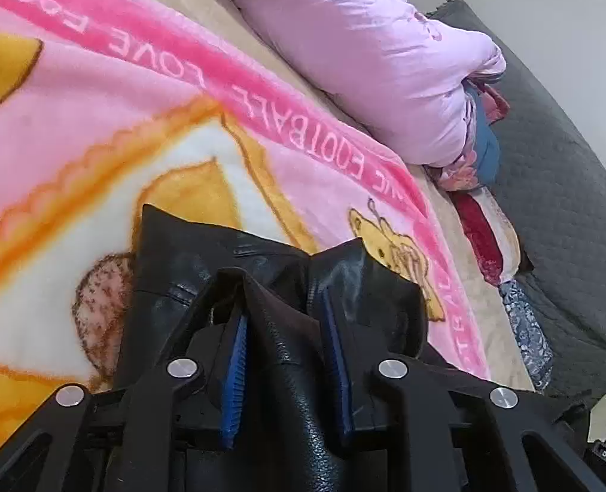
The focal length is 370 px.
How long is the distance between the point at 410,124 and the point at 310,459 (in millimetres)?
771

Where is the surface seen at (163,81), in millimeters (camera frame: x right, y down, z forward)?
(-130, -151, 299)

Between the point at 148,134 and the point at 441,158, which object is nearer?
the point at 148,134

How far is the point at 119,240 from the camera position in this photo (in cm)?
21.7

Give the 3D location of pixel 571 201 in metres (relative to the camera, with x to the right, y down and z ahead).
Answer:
(1.045, -0.144, 1.147)

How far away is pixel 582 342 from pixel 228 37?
1395 mm

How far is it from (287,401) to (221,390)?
1.8 centimetres

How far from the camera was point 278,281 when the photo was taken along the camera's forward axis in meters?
0.283

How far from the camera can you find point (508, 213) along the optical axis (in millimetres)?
1293

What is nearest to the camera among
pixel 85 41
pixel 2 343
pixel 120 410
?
pixel 120 410

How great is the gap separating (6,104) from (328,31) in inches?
22.36

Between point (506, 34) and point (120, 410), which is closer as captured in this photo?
point (120, 410)

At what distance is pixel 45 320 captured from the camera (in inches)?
6.27

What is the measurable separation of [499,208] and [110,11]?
1331mm

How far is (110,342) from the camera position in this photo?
0.608ft

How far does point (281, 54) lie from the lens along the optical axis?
65.4 centimetres

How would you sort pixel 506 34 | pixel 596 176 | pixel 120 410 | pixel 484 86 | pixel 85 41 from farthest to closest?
pixel 506 34
pixel 484 86
pixel 596 176
pixel 85 41
pixel 120 410

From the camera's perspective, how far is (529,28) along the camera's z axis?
1481 millimetres

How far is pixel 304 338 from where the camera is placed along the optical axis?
0.104 metres

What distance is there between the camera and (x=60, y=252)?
18.2cm

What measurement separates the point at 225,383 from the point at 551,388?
1384mm

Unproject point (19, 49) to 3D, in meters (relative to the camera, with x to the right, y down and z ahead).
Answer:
(-0.204, -0.136, 0.177)

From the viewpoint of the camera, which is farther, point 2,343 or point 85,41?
point 85,41
